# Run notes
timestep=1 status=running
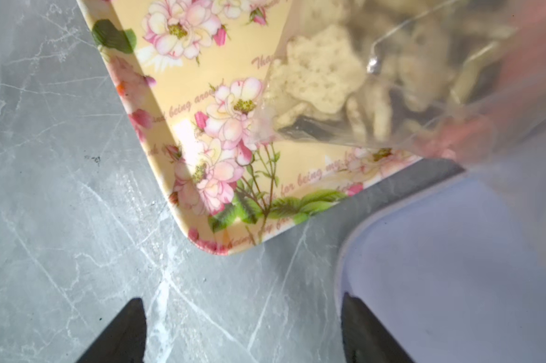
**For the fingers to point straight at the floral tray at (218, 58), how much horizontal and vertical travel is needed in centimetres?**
left 1.4 cm, then up 5.1 cm

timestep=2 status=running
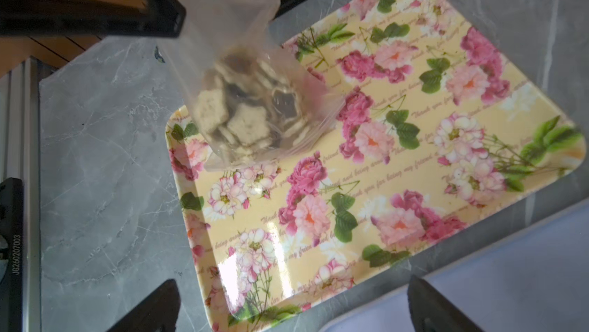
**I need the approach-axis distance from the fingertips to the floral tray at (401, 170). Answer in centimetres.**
~10.4 cm

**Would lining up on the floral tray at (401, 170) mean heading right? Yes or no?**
yes

